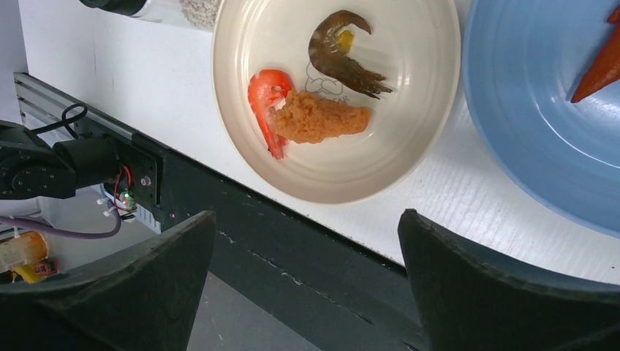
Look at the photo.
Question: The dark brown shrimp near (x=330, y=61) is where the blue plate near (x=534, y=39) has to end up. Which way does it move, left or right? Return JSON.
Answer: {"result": "left"}

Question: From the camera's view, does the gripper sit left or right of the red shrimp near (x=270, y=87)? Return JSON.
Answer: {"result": "right"}

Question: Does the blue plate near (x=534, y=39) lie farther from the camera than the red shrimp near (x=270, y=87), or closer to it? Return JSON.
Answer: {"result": "closer"}

